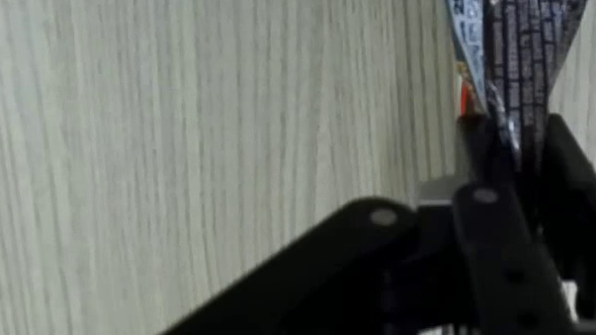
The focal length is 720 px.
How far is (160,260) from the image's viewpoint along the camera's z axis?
0.259 m

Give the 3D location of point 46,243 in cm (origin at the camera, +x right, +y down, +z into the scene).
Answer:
(-8.5, 2.5, 26.4)

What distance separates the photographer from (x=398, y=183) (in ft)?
0.772

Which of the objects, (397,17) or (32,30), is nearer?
(397,17)

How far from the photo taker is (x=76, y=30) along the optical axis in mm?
236

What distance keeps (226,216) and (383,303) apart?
0.131m

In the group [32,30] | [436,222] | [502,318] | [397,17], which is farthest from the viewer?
[32,30]

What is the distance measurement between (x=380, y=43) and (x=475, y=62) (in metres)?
0.075

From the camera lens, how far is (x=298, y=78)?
0.751 ft

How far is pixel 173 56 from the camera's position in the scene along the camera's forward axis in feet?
0.765

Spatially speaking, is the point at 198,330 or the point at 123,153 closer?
the point at 198,330

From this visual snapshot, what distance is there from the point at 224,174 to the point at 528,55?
0.410 feet

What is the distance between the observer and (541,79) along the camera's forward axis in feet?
0.480

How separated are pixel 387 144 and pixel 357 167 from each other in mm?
13

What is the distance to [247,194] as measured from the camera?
9.67 inches

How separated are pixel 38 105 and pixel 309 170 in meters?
0.091

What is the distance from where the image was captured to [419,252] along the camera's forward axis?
12.2 centimetres

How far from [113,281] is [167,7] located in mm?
99

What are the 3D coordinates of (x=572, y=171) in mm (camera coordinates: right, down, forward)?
(53, 1, 137)

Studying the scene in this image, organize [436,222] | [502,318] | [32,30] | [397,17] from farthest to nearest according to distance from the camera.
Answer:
[32,30], [397,17], [436,222], [502,318]

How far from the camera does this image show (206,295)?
0.857ft

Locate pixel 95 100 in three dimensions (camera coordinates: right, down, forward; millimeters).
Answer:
(-65, -22, 243)

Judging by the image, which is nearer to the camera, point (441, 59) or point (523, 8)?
point (523, 8)
